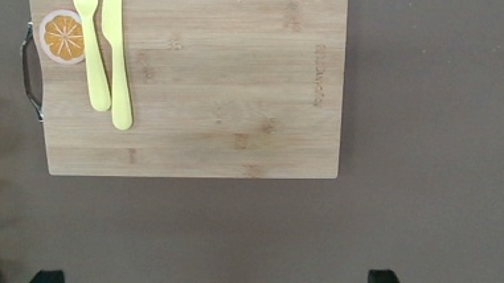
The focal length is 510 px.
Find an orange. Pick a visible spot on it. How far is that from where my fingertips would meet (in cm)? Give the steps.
Where the fingertips would meet: at (218, 281), depth: about 16.4 cm
Orange: at (62, 42), depth: about 53.4 cm
Forward = object depth - fingertip depth = 53.4 - 16.4 = 37.0 cm
Right of the fingertips: about -18.5 cm
Down from the fingertips: about -10.9 cm
Distance = sqrt(forward^2 + right^2 + down^2) = sqrt(37.0^2 + (-18.5)^2 + (-10.9)^2) = 42.8 cm
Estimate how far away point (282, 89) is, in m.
0.550
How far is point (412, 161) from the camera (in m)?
0.586
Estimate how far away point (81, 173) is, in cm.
57.8
